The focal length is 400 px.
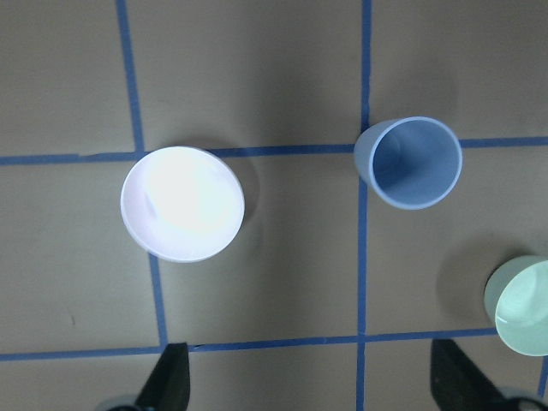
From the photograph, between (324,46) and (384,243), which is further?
(384,243)

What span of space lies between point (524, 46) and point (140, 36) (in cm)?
39.1

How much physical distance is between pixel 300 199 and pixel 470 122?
0.658ft

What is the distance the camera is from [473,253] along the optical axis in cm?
46.4

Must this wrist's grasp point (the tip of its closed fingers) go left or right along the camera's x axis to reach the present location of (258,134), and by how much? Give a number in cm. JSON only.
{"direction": "left", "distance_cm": 3.2}

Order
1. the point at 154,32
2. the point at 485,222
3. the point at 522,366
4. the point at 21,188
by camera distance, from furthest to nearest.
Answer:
the point at 522,366
the point at 485,222
the point at 21,188
the point at 154,32

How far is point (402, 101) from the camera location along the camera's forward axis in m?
0.418

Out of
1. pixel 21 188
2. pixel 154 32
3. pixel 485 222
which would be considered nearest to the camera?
pixel 154 32

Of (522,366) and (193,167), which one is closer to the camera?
(193,167)

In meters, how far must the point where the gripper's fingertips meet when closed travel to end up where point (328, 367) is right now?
0.365

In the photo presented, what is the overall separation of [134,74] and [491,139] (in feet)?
1.257

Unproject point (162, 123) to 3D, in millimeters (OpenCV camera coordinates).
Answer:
(-118, -86, 412)

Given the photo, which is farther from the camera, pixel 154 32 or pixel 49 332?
pixel 49 332

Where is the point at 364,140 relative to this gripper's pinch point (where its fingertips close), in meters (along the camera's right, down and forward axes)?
(0.071, -0.121, 0.218)

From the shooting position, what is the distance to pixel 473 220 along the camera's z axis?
1.490 ft

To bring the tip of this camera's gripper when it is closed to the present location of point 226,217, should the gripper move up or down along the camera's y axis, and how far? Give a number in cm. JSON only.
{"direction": "up", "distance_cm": 4.7}

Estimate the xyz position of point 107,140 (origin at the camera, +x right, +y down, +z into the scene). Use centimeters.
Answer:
(-17.6, -6.9, 41.4)

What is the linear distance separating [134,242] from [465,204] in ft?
1.226

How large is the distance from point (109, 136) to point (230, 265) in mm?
190

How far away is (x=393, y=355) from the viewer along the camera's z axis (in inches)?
19.40

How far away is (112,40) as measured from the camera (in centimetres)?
39.0

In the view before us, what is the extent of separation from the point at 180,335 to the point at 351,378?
0.720 feet

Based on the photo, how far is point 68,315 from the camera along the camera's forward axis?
0.460 metres

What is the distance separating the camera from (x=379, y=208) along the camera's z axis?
44.6cm

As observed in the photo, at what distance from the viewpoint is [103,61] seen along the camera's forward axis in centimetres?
39.4

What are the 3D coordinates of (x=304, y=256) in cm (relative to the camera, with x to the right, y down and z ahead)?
(3.2, 5.7, 45.5)

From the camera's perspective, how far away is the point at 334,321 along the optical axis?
0.477 metres
